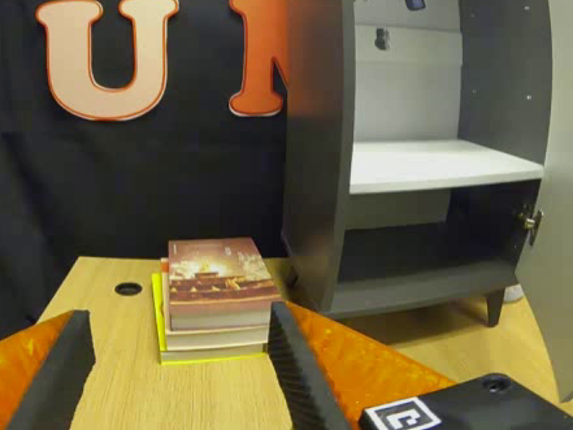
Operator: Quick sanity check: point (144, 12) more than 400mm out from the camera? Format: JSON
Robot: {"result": true}
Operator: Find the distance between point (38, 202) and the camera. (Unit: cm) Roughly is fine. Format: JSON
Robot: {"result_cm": 91}
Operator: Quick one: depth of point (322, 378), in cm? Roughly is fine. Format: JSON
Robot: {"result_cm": 11}
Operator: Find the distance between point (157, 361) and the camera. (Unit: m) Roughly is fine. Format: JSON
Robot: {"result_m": 0.63}
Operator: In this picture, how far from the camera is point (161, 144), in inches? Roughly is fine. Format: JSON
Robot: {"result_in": 35}
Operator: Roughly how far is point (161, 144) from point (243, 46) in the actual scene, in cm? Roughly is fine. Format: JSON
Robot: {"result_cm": 31}
